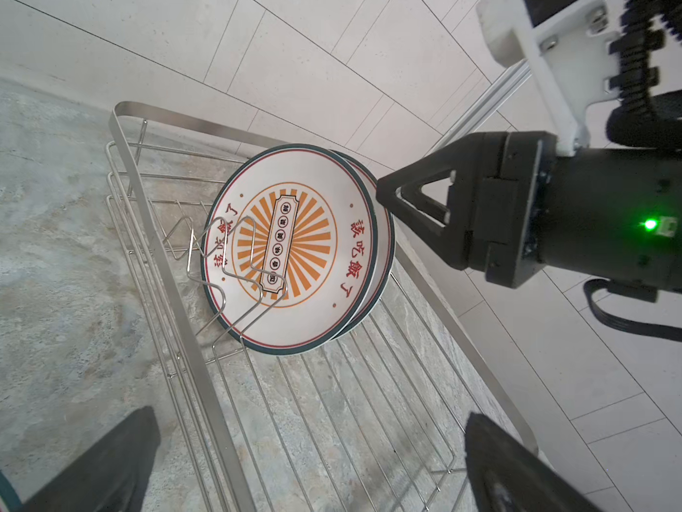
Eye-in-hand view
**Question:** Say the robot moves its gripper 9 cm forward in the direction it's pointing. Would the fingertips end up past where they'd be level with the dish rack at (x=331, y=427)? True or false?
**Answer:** False

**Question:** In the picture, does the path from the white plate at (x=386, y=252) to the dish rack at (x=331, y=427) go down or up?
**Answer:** down

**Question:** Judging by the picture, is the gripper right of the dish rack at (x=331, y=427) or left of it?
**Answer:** left

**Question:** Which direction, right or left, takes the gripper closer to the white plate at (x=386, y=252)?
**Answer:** right

